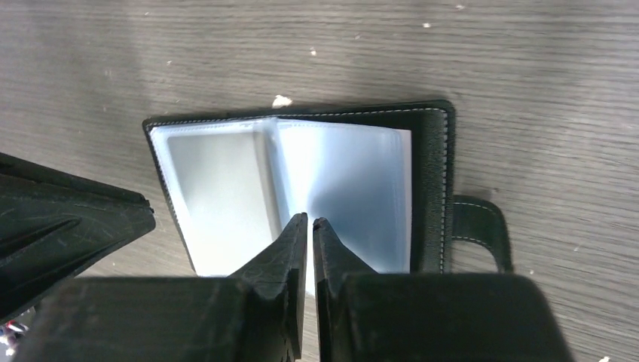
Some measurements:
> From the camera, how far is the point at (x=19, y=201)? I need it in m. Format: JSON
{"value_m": 0.124}
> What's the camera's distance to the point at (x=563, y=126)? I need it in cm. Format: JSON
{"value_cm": 11.4}
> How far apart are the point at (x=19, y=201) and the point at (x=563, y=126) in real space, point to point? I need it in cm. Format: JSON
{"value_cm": 20.4}
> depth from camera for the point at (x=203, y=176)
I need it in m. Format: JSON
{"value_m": 0.170}
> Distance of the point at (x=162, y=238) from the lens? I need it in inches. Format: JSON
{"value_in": 8.7}
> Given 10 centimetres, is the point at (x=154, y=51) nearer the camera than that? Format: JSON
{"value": false}
